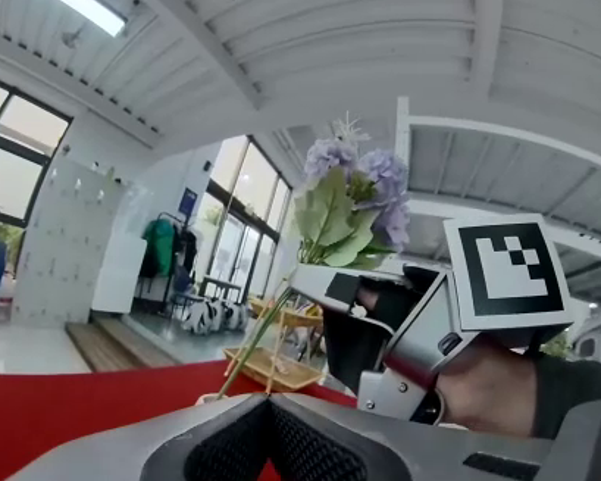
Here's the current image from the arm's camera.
Question: Quick one: depth of the spot at column 177, row 175, in feet? Use a full sentence.
Answer: The range from the camera to the spot at column 177, row 175 is 10.6 ft.

Question: I'm checking: the spot at column 85, row 122 further than 3 ft from the camera? Return a boolean.
Answer: True

Question: The spot at column 177, row 175 is how far from the spot at column 466, row 269, in feet? Use a full sentence.
Answer: The spot at column 466, row 269 and the spot at column 177, row 175 sit about 12.8 ft from each other.

Question: depth of the spot at column 177, row 353
Measure in feet. Use a full sentence.
Answer: In camera coordinates, the spot at column 177, row 353 has a depth of 5.6 ft.

Question: Work out how far the spot at column 466, row 269 is from the camera's viewpoint. Measure in feet. Use a full sentence.
Answer: The distance from the camera to the spot at column 466, row 269 comes out to 0.4 ft.

Question: Estimate the distance that separates the spot at column 260, row 281 and the spot at column 85, row 122. Measure in feet. Use a full sentence.
Answer: A string stretched from the spot at column 260, row 281 to the spot at column 85, row 122 would measure 16.8 ft.

